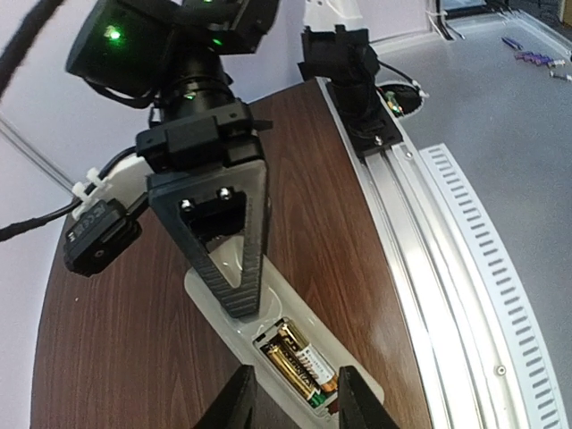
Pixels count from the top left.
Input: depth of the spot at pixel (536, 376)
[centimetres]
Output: around 19.0cm
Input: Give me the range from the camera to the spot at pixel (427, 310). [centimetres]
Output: around 26.6cm
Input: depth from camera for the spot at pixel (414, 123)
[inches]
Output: around 15.4in
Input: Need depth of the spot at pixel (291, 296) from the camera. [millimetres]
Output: around 159mm
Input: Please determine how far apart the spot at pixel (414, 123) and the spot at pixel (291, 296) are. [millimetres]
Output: around 343mm
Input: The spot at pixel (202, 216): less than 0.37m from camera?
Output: yes
